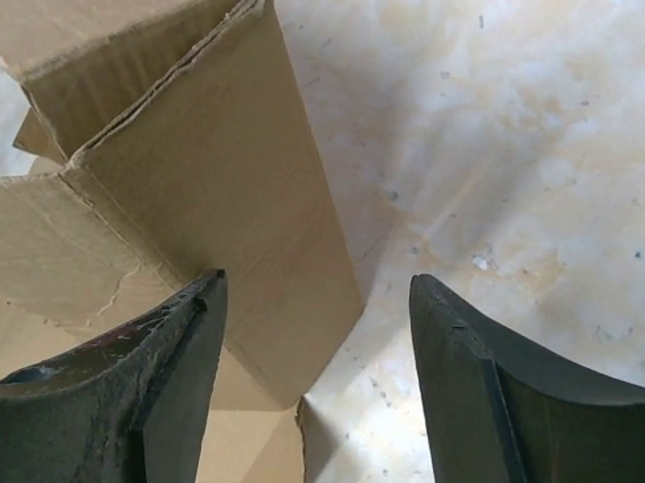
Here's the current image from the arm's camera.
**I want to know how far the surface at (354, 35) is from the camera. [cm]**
Roughly 29.0 cm

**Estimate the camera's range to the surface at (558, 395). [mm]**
Roughly 66 mm

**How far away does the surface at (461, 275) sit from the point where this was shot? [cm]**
Roughly 24.3 cm

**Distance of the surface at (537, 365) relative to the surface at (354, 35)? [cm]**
Roughly 24.8 cm

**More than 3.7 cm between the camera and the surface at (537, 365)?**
Yes

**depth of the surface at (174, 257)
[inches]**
Roughly 5.8 in

